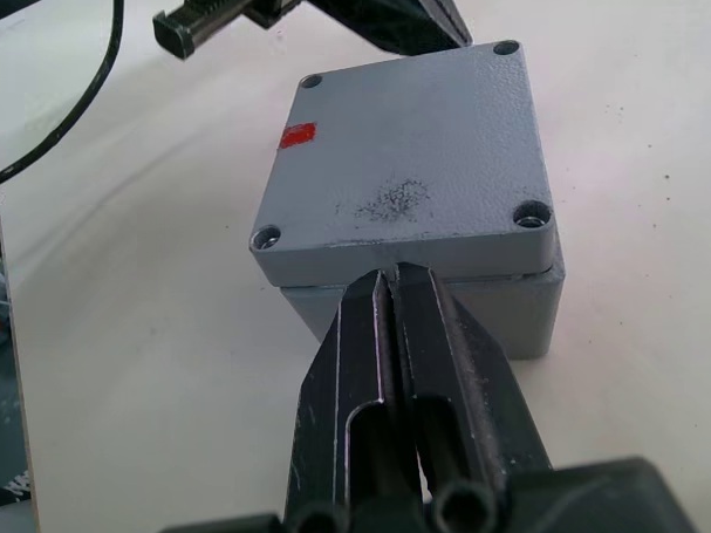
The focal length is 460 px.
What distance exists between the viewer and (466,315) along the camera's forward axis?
0.088 m

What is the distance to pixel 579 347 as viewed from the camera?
13.1cm

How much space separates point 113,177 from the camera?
236mm

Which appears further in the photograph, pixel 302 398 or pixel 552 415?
pixel 552 415

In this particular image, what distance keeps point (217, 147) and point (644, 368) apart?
8.09 inches

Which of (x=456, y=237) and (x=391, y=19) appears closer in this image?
(x=456, y=237)

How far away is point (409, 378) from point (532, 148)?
66mm

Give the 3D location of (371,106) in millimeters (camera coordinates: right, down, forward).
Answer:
(5, -45, 129)

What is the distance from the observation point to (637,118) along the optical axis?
0.184 metres

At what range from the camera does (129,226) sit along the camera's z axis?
0.700 ft

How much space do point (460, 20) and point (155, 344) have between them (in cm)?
15.9

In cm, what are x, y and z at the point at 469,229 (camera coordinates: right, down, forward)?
(2.3, -0.8, 9.3)

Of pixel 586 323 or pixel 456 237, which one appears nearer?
pixel 456 237

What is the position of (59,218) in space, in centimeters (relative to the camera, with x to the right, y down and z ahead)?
(-14.5, -2.4, 22.6)

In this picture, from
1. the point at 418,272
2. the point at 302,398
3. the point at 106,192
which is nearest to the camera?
the point at 302,398

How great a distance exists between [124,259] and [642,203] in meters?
0.207

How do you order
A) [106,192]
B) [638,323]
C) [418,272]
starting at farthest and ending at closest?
1. [106,192]
2. [638,323]
3. [418,272]

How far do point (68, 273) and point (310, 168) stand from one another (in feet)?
0.478

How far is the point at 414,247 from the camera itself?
0.318 feet

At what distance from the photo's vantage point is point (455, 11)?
0.155 metres

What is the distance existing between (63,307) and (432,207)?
0.168 metres

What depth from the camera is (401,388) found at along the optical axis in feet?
0.227

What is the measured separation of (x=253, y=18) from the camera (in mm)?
156
